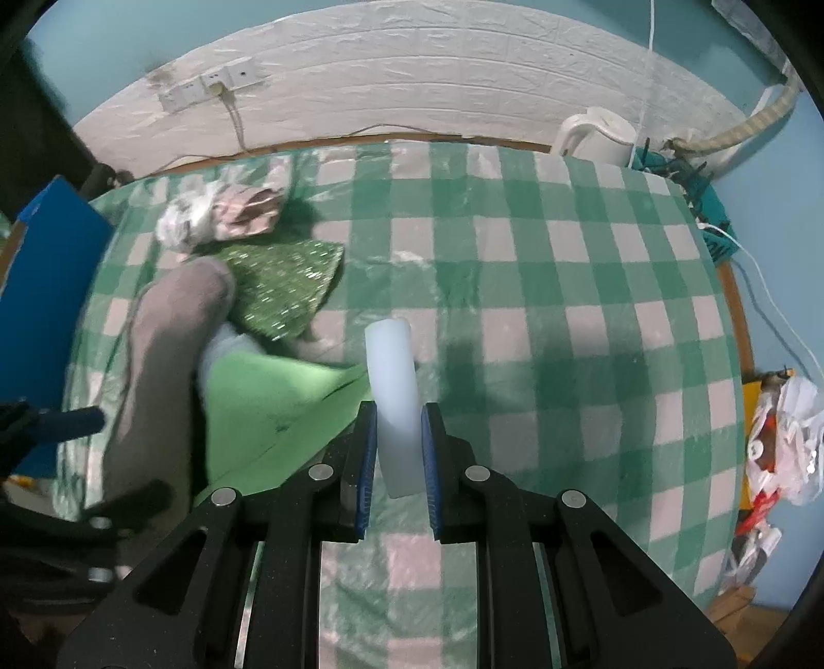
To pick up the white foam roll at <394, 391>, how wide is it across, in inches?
0.7 in
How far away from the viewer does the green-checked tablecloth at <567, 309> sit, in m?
0.193 m
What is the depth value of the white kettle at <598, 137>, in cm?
43.1 cm
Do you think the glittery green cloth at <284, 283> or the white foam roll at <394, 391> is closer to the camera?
The white foam roll
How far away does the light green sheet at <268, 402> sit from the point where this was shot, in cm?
14.6 cm
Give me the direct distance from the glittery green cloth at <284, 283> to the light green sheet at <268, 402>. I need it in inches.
3.4 in
